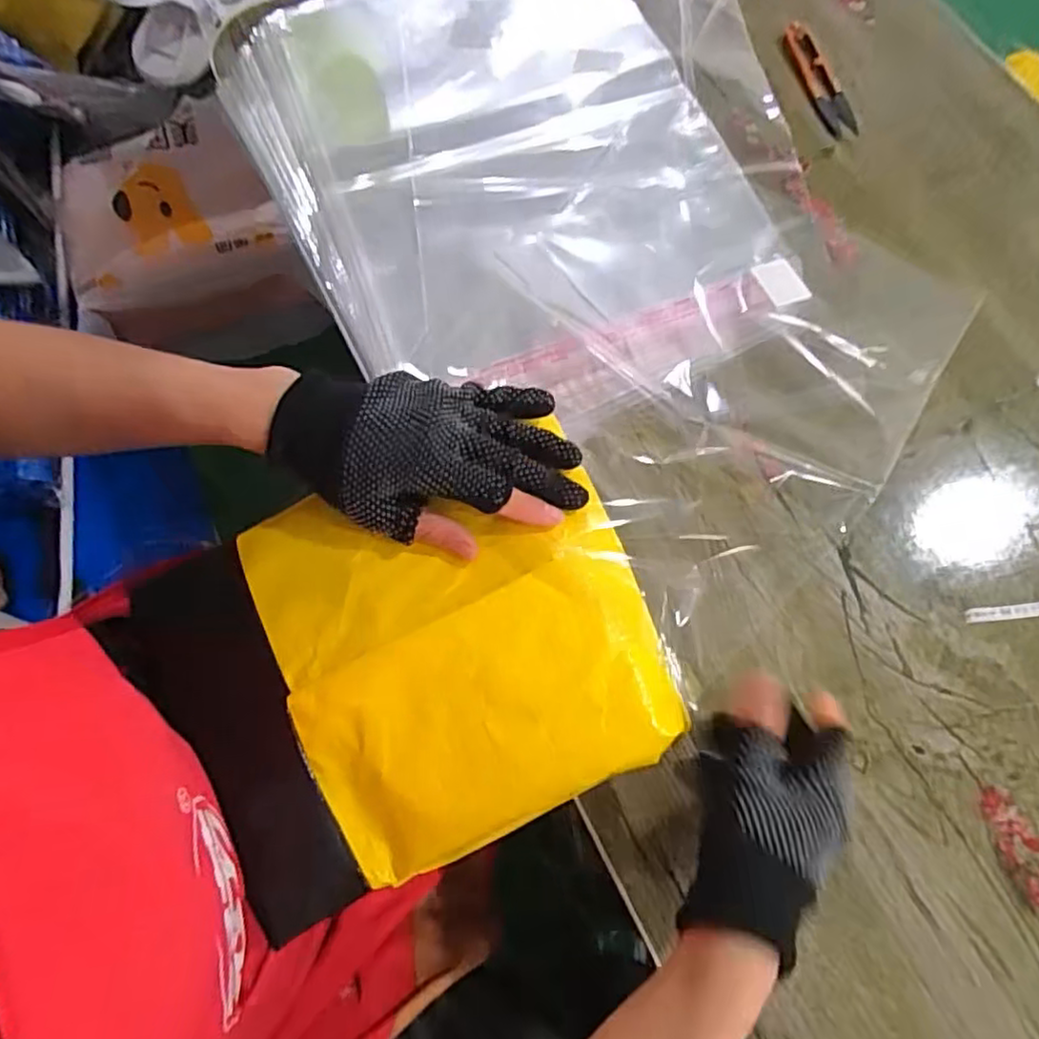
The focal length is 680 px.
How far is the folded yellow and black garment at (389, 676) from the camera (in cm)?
36.9
